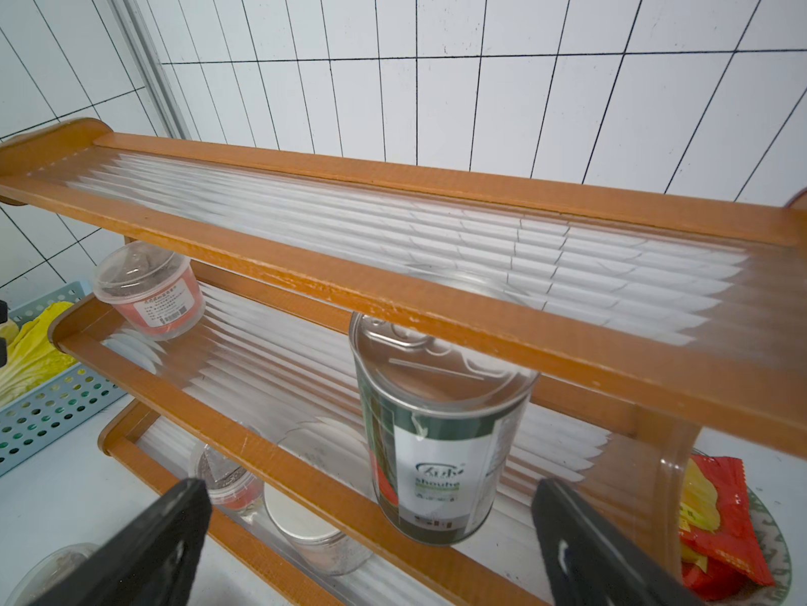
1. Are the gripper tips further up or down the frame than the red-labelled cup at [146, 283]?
Down
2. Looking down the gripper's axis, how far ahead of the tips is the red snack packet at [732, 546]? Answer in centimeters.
9.2
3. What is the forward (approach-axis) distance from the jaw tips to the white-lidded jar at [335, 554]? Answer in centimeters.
9.2
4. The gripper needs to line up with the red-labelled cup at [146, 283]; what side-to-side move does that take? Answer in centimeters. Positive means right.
-20.0
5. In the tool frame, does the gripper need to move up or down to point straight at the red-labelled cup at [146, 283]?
down
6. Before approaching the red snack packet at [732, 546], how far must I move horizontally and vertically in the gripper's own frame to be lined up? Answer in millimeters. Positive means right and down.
(+271, +178)
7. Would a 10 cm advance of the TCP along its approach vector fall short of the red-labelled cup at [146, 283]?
Yes
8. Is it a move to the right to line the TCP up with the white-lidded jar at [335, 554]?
No
